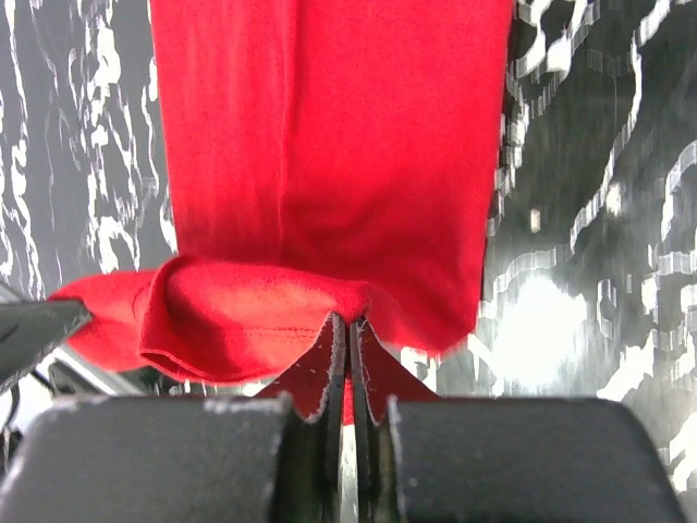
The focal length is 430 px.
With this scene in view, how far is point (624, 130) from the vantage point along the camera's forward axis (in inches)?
7.08

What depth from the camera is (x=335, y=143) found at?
23.0 cm

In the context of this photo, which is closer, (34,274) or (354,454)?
(354,454)

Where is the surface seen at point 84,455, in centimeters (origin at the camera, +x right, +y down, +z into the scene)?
(-2.0, 1.4, 3.1)

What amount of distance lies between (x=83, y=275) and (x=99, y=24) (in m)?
0.23

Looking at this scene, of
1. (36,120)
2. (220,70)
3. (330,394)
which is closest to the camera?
(330,394)

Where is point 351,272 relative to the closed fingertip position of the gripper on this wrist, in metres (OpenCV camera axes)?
(0.001, -0.016, 0.094)

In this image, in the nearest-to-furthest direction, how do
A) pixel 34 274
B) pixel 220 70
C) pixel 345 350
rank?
pixel 345 350 → pixel 220 70 → pixel 34 274

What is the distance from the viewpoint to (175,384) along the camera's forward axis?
1.310 feet

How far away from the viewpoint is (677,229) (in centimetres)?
18.0

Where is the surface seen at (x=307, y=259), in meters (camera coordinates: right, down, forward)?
(-0.027, -0.004, 0.254)

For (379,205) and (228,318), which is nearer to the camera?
(228,318)

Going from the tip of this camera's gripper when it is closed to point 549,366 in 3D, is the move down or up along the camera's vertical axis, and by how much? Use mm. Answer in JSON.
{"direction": "down", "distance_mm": 34}

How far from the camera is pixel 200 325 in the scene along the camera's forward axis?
0.20 meters

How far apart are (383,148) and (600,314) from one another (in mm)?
134

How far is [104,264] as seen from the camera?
0.40m

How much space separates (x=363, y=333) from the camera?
11.7 centimetres

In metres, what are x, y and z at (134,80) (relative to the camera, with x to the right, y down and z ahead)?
(-0.160, -0.136, 0.308)

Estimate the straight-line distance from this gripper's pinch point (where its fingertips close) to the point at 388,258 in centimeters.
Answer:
9.0

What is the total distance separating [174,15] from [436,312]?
0.24 meters

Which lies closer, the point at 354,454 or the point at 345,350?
the point at 354,454

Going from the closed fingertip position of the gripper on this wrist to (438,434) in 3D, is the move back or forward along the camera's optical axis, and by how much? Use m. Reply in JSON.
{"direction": "back", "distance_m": 0.117}

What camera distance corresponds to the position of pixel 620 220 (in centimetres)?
19.0

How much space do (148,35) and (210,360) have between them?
23.4 cm

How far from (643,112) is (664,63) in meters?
0.02

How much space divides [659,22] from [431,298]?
15.0 centimetres

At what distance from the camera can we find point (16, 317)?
236mm
